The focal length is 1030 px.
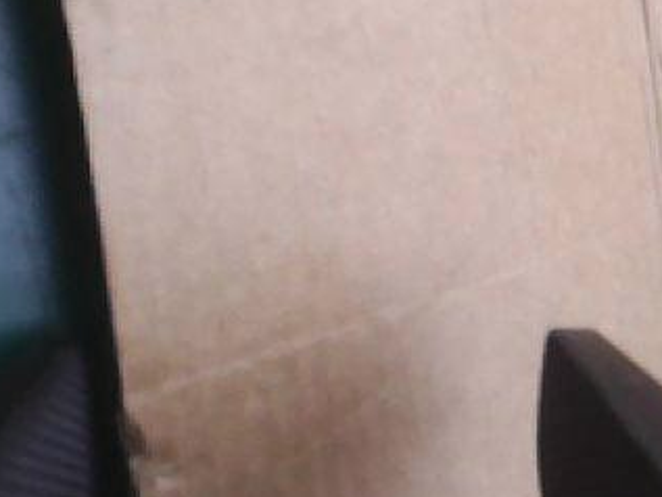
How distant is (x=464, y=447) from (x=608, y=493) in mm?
45

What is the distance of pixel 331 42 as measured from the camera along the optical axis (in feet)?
0.421

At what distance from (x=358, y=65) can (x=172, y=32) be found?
0.026 metres

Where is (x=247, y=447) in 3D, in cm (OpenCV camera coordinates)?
(-1.0, 2.4, 12.7)

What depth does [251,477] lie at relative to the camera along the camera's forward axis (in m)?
0.127

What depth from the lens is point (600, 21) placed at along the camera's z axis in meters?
0.149

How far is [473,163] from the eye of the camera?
0.141 meters

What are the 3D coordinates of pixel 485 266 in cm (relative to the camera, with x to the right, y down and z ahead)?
(2.1, 0.2, 14.3)

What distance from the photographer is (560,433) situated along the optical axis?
4.44 inches

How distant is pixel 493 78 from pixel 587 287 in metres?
0.034

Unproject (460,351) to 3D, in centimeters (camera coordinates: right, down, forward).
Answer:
(1.7, 1.4, 14.2)

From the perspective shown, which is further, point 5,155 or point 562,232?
point 562,232

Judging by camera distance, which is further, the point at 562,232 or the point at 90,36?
the point at 562,232

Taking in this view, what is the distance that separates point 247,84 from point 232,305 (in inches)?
1.05

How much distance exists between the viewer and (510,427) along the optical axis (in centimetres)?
14.7

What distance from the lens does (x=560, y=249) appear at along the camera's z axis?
149 millimetres

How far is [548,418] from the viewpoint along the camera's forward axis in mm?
117

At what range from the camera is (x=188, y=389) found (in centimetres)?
12.2

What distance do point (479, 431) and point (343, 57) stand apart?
0.178ft

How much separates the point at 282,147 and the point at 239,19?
16mm
